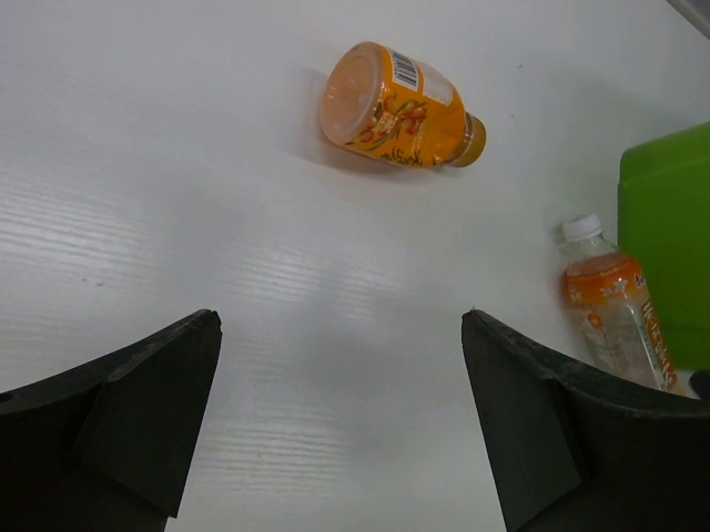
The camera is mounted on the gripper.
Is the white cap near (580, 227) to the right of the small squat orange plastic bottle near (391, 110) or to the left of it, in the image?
right
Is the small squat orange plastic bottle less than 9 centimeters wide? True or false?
true
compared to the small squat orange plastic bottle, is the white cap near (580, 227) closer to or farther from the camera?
farther
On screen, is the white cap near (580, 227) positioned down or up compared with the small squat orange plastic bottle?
down
